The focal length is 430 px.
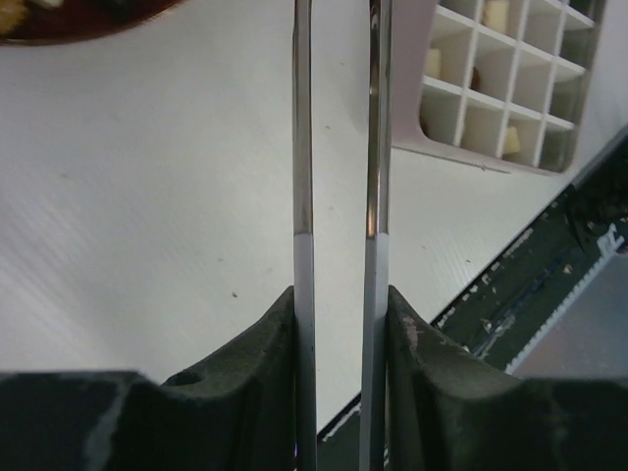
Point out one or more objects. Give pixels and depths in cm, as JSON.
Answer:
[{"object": "metal tweezers", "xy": [376, 148], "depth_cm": 11.2}]

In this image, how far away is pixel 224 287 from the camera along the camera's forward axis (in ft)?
0.979

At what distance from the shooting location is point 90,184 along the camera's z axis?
25.5 cm

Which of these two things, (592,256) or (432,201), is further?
(592,256)

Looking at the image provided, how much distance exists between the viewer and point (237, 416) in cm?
5.0

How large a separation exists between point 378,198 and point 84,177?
0.206m

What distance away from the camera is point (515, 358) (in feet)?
1.473

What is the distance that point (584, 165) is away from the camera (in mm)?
449

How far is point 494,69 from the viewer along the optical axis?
32.4 cm

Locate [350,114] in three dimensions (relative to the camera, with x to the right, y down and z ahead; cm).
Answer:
(2.8, -9.1, 31.7)

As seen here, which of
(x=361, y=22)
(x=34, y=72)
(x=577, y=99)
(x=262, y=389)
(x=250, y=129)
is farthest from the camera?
(x=577, y=99)

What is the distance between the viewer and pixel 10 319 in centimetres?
24.9

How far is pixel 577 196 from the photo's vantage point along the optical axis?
0.443 meters

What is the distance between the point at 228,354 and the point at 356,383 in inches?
11.77

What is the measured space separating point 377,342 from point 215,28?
23.5 cm

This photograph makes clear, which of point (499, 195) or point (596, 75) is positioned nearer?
point (499, 195)

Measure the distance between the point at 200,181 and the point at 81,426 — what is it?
0.845ft

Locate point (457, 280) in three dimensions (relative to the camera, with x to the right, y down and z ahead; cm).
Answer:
(13.7, 4.3, 39.4)
